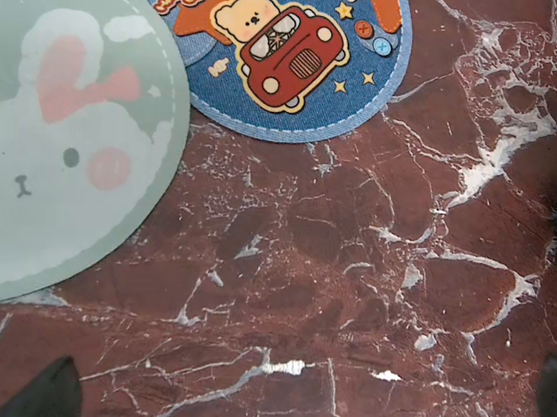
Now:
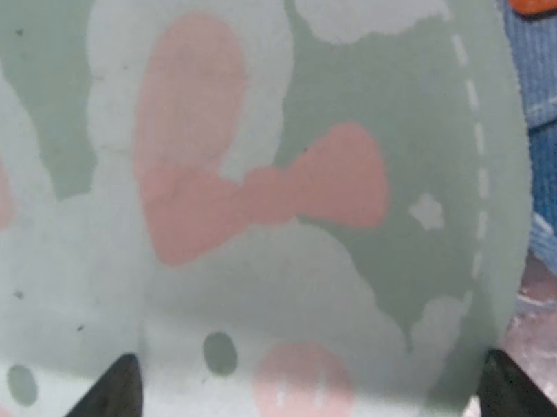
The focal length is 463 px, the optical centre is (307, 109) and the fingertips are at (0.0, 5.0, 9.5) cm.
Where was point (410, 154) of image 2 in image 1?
[146, 72]
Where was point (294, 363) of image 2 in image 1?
[105, 157]
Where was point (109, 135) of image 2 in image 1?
[27, 76]
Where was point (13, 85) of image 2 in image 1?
out of view
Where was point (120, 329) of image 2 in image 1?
[23, 152]
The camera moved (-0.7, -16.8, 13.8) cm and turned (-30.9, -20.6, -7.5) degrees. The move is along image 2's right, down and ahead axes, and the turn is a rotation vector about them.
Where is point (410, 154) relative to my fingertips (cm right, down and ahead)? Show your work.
Match in image 1: (146, 72)
Lens distortion: small
Corrected for the turn = (146, 72) rotated by (30.9, 20.6, 7.5) degrees = (332, -225)
Disparity in y = -225 - 154 = -379 px
Pixels from centre = -225 - 109 = -334 px
Depth = (focal length * move down - pixels from centre * move ahead) / disparity = (463 * (-16.8) - (-334) * 13.8) / (-379) = (-7778.4 - (-4609.2)) / (-379) = -3169.2 / (-379) = 8.4 cm
Right of the camera = (x - centre x) * depth / focal length = (410 - 307) * 8.4 / 463 = 1.9 cm
Down from the camera = (y - centre y) * depth / focal length = (154 - 109) * 8.4 / 463 = 0.8 cm
From the fingertips = (right, down, depth) - fingertips = (1.9, 0.8, 8.4) - (0.0, 5.0, 9.5) = (1.9, -4.2, -1.1) cm
If I closed now, would that point be between the fingertips? no
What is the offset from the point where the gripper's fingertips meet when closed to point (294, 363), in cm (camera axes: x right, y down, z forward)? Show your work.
Match in image 1: (105, 157)
Lens distortion: small
Corrected for the turn = (105, 157) rotated by (30.9, 20.6, 7.5) degrees = (288, -119)
Disparity in y = -119 - 363 = -482 px
Pixels from centre = -119 - 109 = -228 px
Depth = (focal length * move down - pixels from centre * move ahead) / disparity = (463 * (-16.8) - (-228) * 13.8) / (-482) = (-7778.4 - (-3146.4)) / (-482) = -4632 / (-482) = 9.6 cm
Right of the camera ~ -0.3 cm
Down from the camera ~ 5.0 cm
From the fingertips = (right, down, depth) - fingertips = (-0.3, 5.0, 9.6) - (0.0, 5.0, 9.5) = (-0.3, 0.0, 0.1) cm
If I closed now, would that point be between the fingertips? yes
